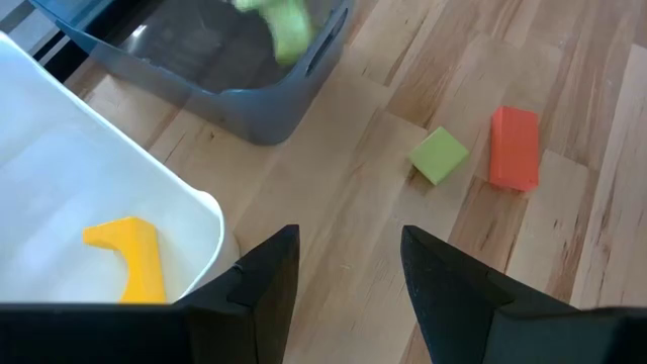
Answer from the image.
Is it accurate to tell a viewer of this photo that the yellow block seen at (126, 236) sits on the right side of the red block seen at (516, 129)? No
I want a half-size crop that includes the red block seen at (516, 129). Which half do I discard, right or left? Left
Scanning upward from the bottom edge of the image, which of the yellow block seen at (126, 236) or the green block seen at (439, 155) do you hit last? The green block
